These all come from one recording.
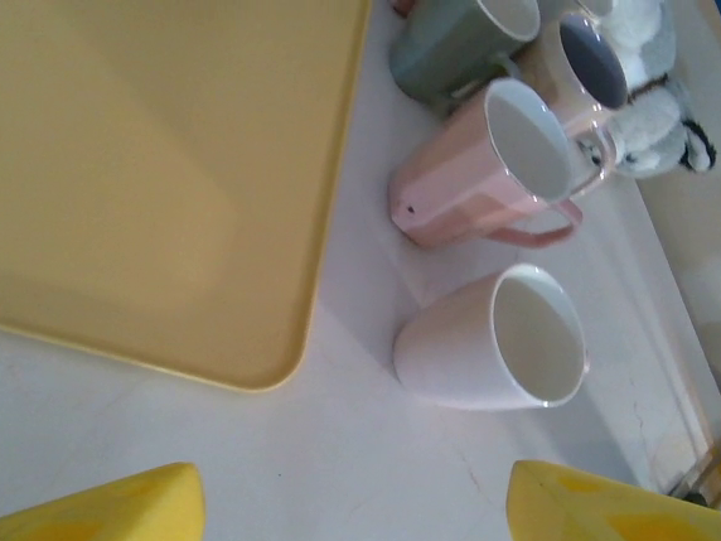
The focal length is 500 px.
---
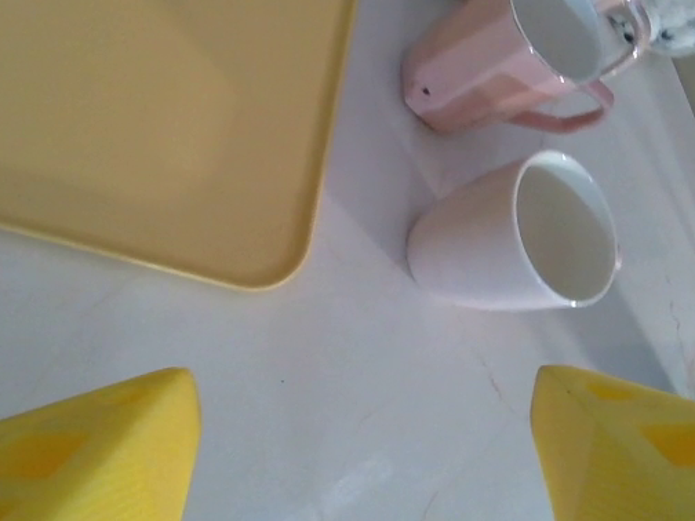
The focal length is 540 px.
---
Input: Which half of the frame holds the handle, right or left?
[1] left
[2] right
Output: 2
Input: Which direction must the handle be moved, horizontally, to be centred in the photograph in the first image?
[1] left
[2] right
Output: 1
